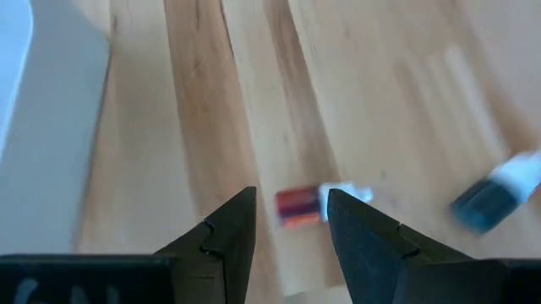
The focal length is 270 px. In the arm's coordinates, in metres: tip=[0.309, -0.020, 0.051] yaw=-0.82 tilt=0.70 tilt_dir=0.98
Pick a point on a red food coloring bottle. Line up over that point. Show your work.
Red food coloring bottle: pixel (297, 205)
Where the gripper would land: (306, 214)
Offset right in the image ≈ -0.004 m
Offset up in the image ≈ 0.005 m
Image right, in the arm's axes = (cos(yaw), sin(yaw)) = (cos(-0.82), sin(-0.82)) = (0.682, -0.731)
Image up, in the arm's axes = (-sin(yaw), cos(yaw)) = (0.731, 0.682)
Move = offset right * image right + offset up * image up = -0.004 * (0.682, -0.731) + 0.005 * (0.731, 0.682) = (0.001, 0.006) m
New position = tip + move = (0.309, -0.020) + (0.001, 0.006) = (0.310, -0.014) m
Distance to move = sqrt(0.001^2 + 0.006^2) = 0.006 m
Lined up to begin with (within 0.02 m)? 0.006 < 0.02, so yes
